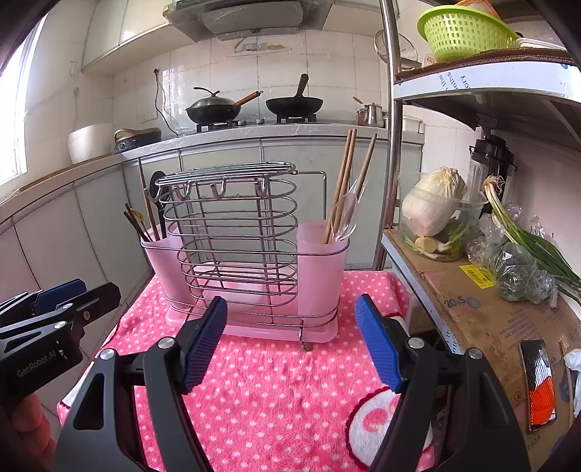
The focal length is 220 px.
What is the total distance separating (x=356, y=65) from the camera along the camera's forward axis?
115.4 centimetres

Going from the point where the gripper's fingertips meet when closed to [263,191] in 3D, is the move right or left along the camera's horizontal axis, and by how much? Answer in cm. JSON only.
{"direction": "left", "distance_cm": 2.7}

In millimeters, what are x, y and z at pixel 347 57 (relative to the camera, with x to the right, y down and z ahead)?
(387, -1263, 1128)

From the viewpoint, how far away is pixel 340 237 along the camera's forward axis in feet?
0.785

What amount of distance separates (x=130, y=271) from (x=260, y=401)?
118.8 cm

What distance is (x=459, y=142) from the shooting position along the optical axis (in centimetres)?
62.7

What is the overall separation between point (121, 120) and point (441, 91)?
205.1 centimetres

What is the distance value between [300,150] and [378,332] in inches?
37.33

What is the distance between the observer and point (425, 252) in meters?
0.430

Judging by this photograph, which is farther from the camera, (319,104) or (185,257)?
(319,104)

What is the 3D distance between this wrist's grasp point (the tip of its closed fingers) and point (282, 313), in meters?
0.193

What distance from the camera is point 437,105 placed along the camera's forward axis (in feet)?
1.191

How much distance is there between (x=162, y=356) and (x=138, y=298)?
0.409 meters

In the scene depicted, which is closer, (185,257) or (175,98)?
(185,257)

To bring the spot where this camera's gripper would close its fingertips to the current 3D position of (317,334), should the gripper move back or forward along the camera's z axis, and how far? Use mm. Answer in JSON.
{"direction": "forward", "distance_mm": 153}

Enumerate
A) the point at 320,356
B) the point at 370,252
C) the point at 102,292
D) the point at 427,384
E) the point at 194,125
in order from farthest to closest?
the point at 194,125 → the point at 370,252 → the point at 320,356 → the point at 102,292 → the point at 427,384

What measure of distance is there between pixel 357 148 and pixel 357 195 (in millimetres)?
819

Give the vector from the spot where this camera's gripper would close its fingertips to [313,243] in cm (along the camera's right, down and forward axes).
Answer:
(2.1, -3.3, 9.8)

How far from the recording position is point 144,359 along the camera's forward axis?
0.062m

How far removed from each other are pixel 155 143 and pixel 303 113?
30.75 inches

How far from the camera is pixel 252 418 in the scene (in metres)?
0.201

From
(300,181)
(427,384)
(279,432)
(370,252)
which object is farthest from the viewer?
(370,252)

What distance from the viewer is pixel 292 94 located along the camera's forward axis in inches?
50.09

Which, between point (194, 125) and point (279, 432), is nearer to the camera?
point (279, 432)

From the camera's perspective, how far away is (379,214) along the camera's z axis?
1072 mm

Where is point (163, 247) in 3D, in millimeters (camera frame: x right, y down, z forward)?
(-164, 10, 253)

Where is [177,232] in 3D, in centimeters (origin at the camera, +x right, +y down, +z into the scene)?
(-15.7, -1.0, 27.7)
